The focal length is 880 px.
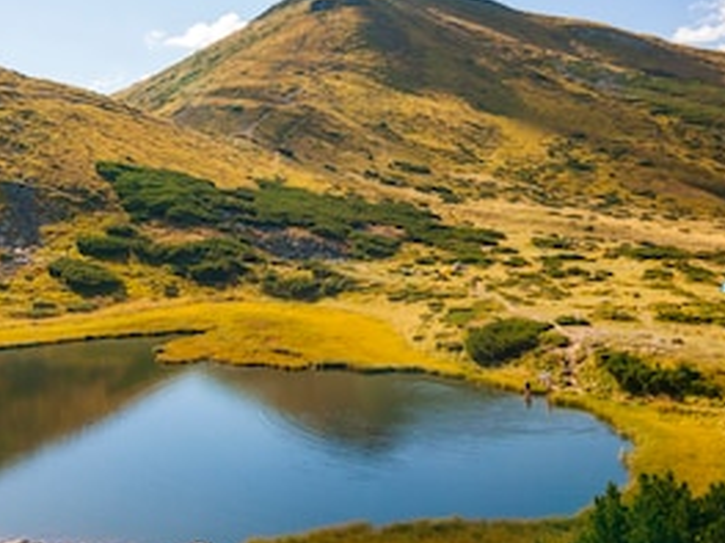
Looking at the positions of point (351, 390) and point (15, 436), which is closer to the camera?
point (15, 436)

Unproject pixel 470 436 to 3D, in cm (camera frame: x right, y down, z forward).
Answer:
(697, 1098, 6066)

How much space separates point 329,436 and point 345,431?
1.63 metres

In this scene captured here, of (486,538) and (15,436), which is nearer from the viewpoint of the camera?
(486,538)

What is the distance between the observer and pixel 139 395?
7276cm

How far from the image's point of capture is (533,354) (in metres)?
78.6

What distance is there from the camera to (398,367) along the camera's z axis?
78.5 metres

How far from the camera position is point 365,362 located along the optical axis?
8000 cm

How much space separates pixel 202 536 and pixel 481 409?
28127mm

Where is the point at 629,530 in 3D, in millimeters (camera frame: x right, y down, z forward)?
(7029, 6864, 24767)

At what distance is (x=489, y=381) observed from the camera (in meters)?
73.8

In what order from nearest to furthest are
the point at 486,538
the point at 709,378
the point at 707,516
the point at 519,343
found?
the point at 707,516, the point at 486,538, the point at 709,378, the point at 519,343

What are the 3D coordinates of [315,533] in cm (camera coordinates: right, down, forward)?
(-252, 1309, 4508)

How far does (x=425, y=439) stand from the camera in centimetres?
6014

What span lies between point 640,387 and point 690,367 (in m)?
4.10

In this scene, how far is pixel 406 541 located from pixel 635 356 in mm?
34092

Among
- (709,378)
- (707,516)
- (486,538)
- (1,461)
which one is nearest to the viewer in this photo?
(707,516)

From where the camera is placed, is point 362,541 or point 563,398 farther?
point 563,398

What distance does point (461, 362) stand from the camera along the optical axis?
79.9 meters

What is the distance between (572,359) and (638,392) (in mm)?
8754

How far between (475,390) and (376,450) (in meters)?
16.8

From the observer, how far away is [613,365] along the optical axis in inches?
2798

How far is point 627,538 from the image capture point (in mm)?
24545
